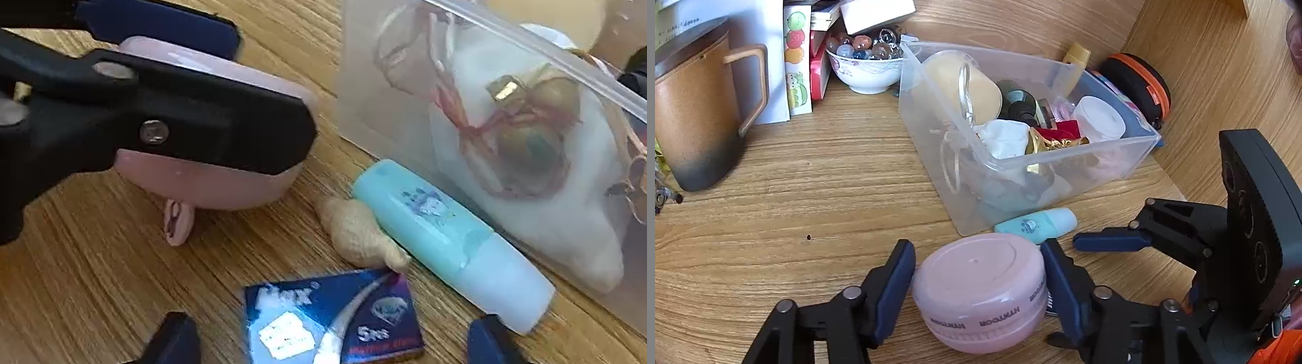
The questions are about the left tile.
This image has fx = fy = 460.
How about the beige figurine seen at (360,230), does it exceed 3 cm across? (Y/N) N
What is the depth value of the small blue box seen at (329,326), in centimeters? 12 cm
